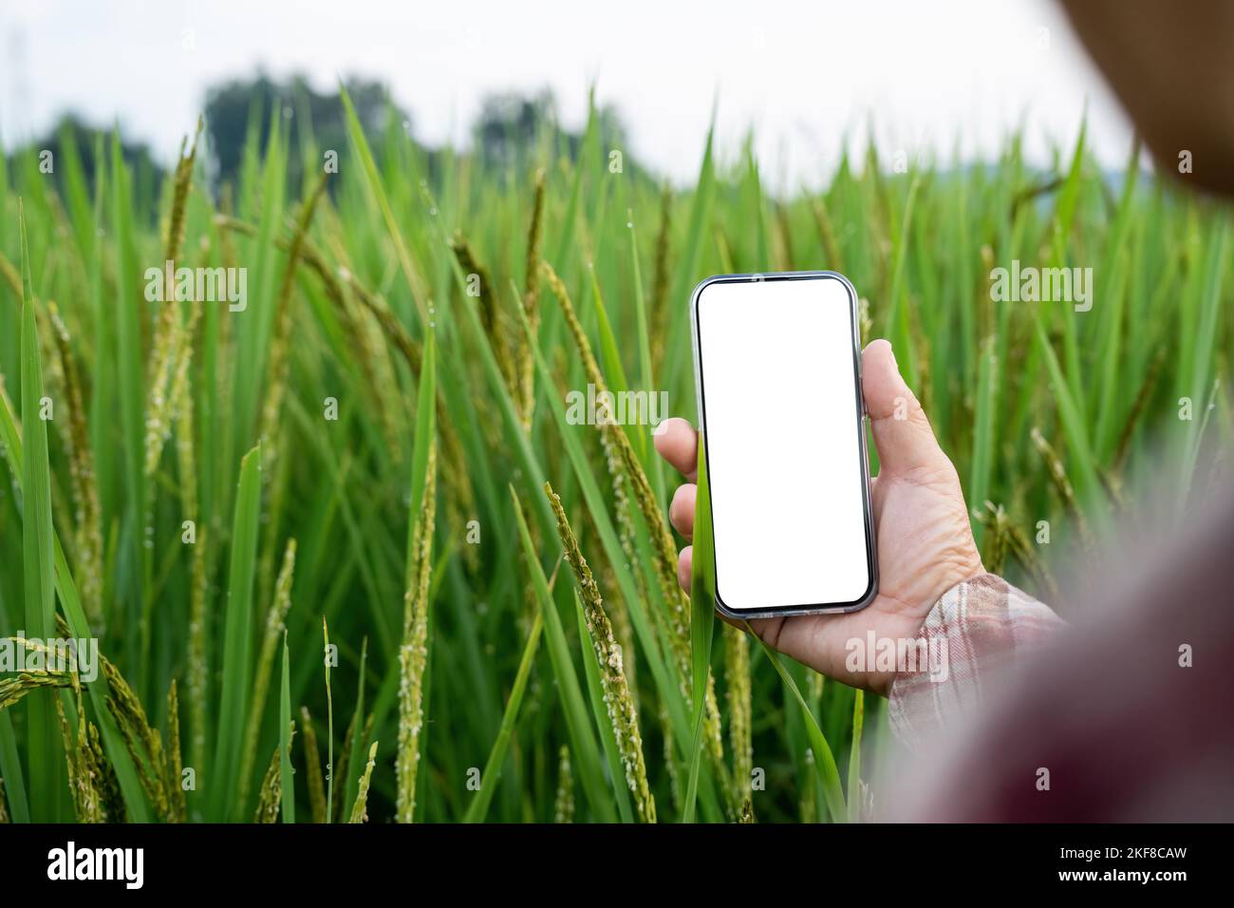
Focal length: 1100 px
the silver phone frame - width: 0.074 m
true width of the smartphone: 0.072 m
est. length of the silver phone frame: 0.157 m
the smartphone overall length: 0.154 m
